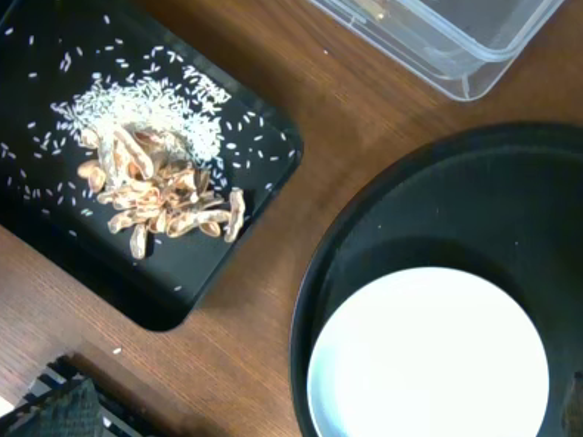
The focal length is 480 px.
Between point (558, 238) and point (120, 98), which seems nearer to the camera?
point (558, 238)

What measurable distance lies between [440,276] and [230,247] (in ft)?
0.546

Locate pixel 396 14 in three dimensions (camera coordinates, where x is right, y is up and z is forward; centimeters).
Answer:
(7.9, 15.3, 35.6)

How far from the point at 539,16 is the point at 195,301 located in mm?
347

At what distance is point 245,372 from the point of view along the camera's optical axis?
39.7 centimetres

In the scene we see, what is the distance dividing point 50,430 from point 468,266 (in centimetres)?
34.2

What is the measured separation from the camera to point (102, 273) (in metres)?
0.399

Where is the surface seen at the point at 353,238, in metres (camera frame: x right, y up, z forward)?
(0.050, -0.016, 0.380)

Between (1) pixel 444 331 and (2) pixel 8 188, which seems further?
(2) pixel 8 188

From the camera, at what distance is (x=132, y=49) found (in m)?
0.392

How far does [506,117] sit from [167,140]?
10.54 inches

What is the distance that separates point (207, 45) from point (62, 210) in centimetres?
17.7

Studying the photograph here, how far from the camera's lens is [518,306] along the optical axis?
368mm

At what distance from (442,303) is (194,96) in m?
0.255

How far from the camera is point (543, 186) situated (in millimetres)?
362

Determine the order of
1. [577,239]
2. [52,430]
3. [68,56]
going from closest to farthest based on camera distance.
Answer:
[52,430]
[577,239]
[68,56]

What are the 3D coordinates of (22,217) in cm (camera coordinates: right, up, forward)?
(-21.5, 0.0, 40.5)

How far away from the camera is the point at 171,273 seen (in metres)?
0.398

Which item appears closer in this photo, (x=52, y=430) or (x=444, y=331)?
(x=52, y=430)

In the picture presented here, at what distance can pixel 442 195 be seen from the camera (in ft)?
1.219

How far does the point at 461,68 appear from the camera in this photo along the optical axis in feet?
1.192

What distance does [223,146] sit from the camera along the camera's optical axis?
388mm

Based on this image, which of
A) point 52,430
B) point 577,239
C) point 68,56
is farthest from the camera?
point 68,56
